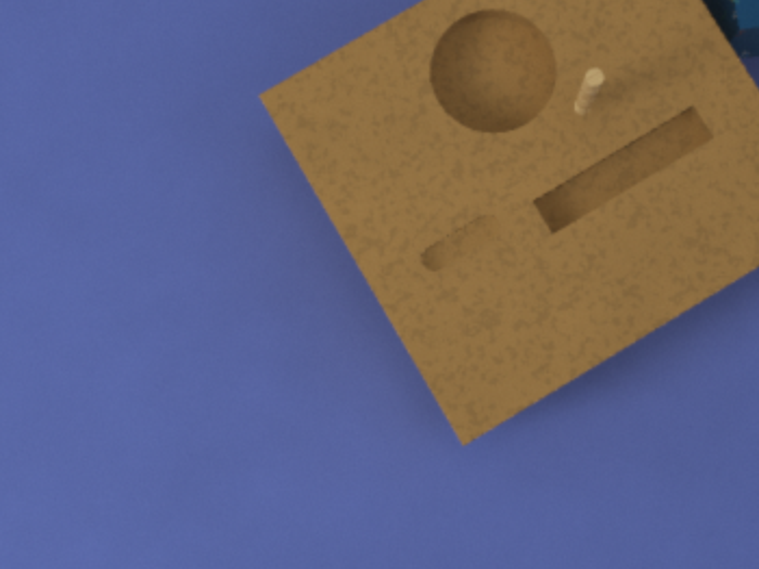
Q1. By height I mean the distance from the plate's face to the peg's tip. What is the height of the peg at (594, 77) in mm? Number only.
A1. 53

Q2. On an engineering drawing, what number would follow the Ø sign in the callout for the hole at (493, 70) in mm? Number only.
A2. 52

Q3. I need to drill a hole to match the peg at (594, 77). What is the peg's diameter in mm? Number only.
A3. 7

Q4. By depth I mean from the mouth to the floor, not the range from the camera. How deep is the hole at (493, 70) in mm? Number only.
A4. 13

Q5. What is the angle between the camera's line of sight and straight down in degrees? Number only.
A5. 6

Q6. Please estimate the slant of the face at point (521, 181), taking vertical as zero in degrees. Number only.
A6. 90

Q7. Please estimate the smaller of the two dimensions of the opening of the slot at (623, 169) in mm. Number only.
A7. 16

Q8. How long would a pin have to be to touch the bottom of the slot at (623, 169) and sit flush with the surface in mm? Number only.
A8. 9

